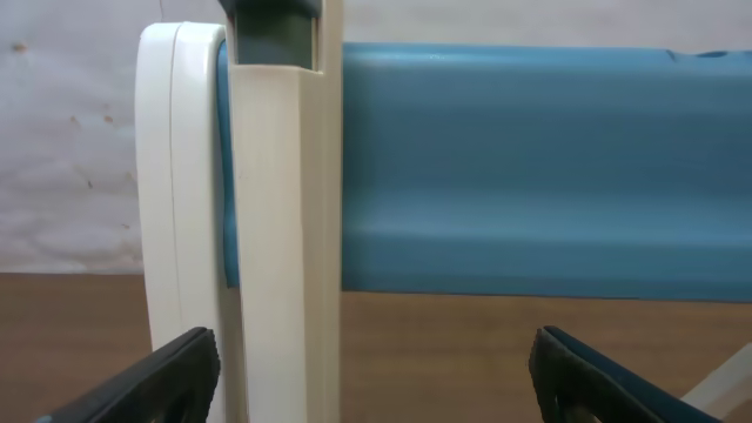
How much up or down, in end-effector terms, separates the jaws' aim from the white leg at pixel (176, 176)? Round it. Spell it out.
up three centimetres
The white leg at pixel (176, 176), left or right of the fingertips, and how much? Round it. Spell it out.
left six centimetres
to reach the stand at pixel (528, 165) the gripper should move how much each direction in its frame
Round it. Spell it out.
right four centimetres / up three centimetres / forward three centimetres
How much reach is still needed along the approach axis to get level with the white leg at pixel (176, 176)? Round it. Spell it out.
three centimetres
